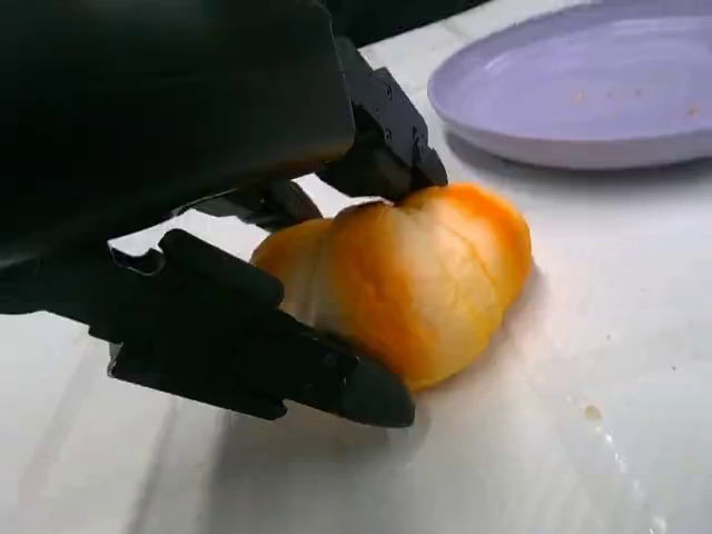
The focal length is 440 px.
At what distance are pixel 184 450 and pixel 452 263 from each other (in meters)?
0.111

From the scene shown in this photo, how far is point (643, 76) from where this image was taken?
0.249 m

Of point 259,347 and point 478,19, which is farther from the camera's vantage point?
point 478,19

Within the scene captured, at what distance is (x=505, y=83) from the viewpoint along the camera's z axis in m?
0.288

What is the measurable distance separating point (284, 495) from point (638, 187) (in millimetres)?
184

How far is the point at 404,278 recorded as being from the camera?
11.6 centimetres

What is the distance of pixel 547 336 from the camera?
0.472 ft

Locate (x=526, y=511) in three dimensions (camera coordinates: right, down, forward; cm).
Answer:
(4.1, 6.1, 10.8)

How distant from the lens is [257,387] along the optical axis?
0.096m

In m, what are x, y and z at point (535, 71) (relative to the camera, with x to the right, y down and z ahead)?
(0.116, -0.132, 0.291)

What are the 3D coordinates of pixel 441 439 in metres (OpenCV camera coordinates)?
(0.023, 0.050, 0.128)

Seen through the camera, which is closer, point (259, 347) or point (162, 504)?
point (259, 347)

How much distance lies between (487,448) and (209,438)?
0.303 feet

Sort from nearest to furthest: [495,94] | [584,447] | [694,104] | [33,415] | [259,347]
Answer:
[259,347] → [584,447] → [33,415] → [694,104] → [495,94]

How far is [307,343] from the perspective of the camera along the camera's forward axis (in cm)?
9.7

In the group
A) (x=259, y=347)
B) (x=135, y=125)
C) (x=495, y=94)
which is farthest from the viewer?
(x=495, y=94)

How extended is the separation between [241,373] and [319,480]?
5.5 cm

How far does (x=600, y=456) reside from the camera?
11.2 centimetres

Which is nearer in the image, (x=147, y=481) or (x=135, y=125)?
(x=135, y=125)

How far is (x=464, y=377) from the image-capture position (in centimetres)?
14.1

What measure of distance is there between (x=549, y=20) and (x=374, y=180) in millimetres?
266

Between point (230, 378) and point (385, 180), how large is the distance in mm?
70

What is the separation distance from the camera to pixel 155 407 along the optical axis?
16.8 cm
